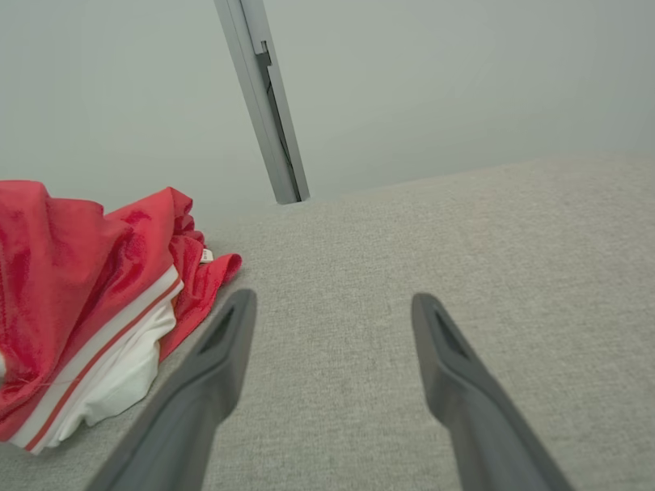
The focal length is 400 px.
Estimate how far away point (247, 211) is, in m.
0.734
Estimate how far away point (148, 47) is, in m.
0.586
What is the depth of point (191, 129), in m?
0.655
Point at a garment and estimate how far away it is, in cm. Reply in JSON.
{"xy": [41, 302], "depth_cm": 18.5}
